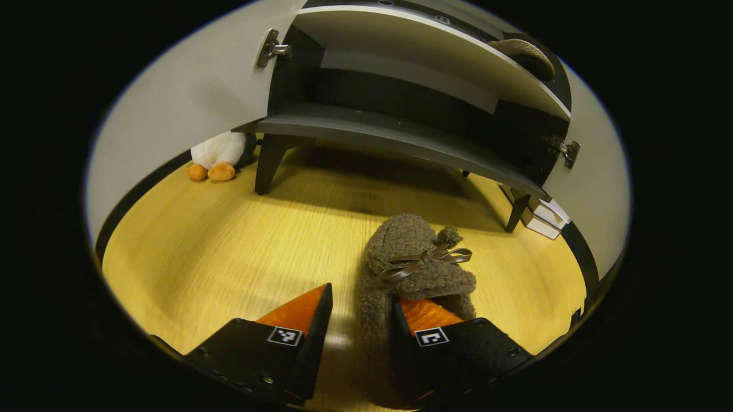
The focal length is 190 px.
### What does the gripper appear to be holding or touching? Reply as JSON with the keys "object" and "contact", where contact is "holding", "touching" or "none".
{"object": "brown fuzzy slipper", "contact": "touching"}

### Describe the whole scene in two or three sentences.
A gripper with two orange-lined fingers reaches over a yellowish wood surface, with a fuzzy brown slipper by its right finger. Ahead is a dark cabinet on legs with its pale doors open and an empty interior. A white and black plush with orange feet sits to the left, and some pale box-like items are to the right.

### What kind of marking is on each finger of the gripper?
A black and white square tag

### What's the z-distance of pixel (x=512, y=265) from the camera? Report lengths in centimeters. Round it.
22

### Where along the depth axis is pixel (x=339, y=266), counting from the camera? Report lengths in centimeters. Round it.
18

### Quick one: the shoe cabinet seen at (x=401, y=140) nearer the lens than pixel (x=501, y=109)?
yep

